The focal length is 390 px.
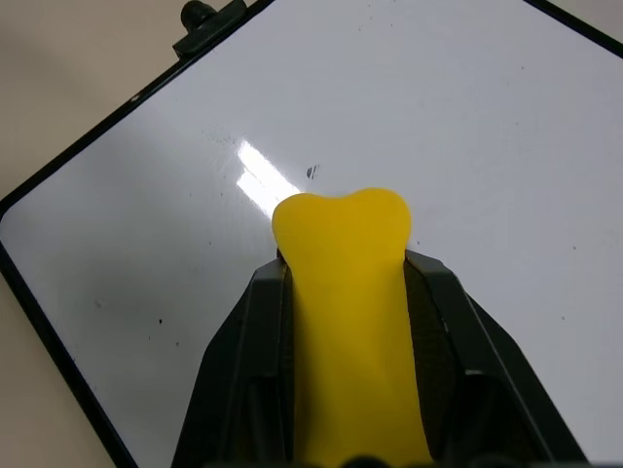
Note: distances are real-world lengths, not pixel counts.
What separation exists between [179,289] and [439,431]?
0.074 m

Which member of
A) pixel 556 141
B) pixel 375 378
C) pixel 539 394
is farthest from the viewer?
pixel 556 141

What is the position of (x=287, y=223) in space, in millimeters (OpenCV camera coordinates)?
(-5, -2, 96)

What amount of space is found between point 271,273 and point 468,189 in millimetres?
64

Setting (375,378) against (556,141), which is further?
(556,141)

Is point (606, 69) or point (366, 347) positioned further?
point (606, 69)

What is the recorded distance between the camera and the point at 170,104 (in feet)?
0.415

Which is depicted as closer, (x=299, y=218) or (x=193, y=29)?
(x=299, y=218)

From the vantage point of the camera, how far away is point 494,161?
11.4 cm

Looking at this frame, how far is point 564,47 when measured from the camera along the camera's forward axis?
0.123 meters

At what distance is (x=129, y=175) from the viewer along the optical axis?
11.9 centimetres

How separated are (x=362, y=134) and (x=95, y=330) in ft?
0.312

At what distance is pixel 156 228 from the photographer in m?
0.113

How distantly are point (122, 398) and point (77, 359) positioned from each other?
0.017 m

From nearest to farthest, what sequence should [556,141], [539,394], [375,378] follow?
[539,394] < [375,378] < [556,141]

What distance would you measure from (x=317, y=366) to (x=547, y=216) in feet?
0.251

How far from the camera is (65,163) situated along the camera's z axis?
0.401ft

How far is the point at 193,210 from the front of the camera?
0.378 feet

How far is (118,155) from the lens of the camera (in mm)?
121

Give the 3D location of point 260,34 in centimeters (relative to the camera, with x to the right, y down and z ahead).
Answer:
(-1.6, -6.9, 13.3)

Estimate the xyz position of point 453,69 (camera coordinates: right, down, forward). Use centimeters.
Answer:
(4.7, -5.3, 12.3)

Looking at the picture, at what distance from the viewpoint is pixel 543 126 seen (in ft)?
0.381

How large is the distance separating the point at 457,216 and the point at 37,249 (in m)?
0.123
